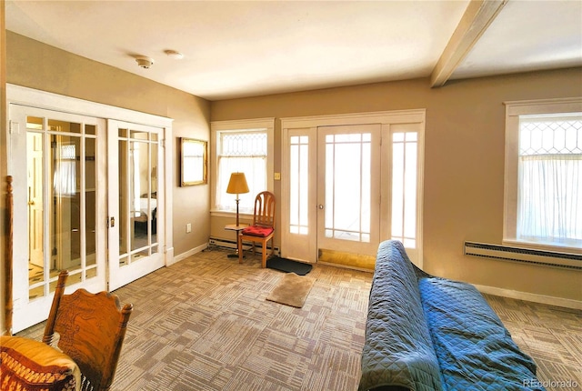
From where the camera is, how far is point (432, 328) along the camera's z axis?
66.1 inches

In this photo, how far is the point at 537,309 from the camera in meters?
2.79

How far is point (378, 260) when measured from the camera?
6.59 feet

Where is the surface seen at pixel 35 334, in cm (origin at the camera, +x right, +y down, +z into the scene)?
(-226, 123, 230)

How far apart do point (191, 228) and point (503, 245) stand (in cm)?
434

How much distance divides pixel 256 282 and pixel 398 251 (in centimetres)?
193

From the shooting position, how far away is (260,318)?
2584mm

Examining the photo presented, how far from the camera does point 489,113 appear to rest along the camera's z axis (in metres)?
3.05

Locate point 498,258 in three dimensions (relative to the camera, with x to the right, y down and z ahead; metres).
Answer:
(2.47, 0.75, 3.08)

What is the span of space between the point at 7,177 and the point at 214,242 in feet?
11.2

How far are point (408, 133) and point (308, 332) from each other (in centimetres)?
274

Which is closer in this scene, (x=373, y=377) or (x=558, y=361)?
(x=373, y=377)

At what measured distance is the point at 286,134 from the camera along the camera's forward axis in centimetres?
412

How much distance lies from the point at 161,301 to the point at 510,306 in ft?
12.6

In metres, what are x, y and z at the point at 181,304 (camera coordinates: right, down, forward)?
(-1.19, 1.18, 2.83)

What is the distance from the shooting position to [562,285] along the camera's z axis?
286 centimetres

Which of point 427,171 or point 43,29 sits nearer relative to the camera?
point 43,29

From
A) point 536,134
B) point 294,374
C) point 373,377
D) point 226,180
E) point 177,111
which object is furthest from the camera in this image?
point 226,180

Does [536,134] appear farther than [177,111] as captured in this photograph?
No

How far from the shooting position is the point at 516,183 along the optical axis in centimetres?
300

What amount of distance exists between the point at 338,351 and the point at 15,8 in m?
3.63

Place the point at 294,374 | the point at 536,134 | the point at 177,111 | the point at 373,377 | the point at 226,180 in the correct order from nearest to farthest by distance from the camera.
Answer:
the point at 373,377
the point at 294,374
the point at 536,134
the point at 177,111
the point at 226,180

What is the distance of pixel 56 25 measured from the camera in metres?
2.17
